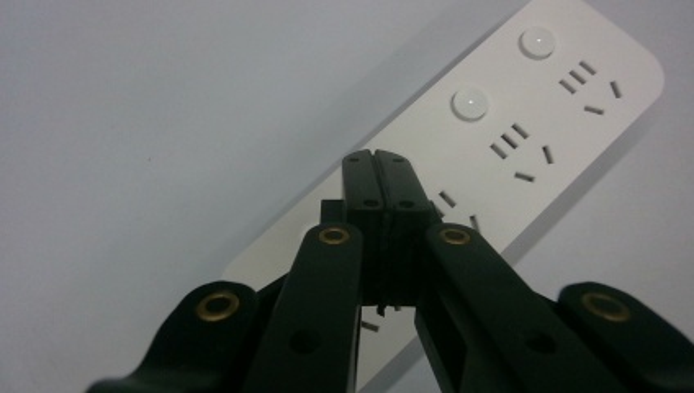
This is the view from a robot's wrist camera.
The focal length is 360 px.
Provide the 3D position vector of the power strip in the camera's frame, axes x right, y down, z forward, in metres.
(0.062, -0.025, 0.144)
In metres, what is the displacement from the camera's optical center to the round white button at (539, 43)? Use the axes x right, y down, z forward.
(0.082, -0.066, 0.151)
